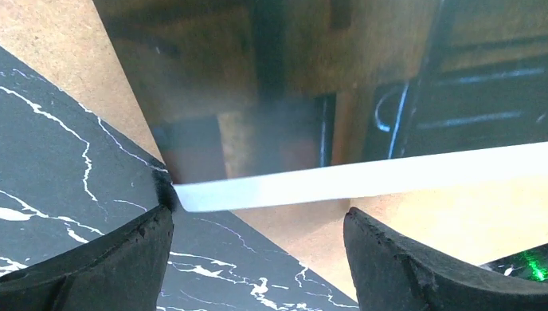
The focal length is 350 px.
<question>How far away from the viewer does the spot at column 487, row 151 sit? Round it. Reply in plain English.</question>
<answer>Looking through the camera, the spot at column 487, row 151 is about 13 cm away.</answer>
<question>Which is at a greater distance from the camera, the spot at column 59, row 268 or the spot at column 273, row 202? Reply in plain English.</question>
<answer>Out of the spot at column 59, row 268 and the spot at column 273, row 202, the one further from the camera is the spot at column 273, row 202.</answer>
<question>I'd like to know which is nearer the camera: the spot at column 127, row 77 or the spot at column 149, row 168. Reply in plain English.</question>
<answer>When the spot at column 127, row 77 and the spot at column 149, row 168 are compared by distance to the camera, the closer is the spot at column 127, row 77.</answer>
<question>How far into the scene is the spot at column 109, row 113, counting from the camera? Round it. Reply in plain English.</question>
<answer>The distance between the lens and the spot at column 109, row 113 is 11 cm.</answer>
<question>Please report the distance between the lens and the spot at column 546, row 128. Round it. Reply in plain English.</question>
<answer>From the lens, the spot at column 546, row 128 is about 12 cm away.</answer>
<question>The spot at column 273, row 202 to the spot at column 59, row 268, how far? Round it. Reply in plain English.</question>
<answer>The distance separating the spot at column 273, row 202 and the spot at column 59, row 268 is roughly 8 cm.</answer>
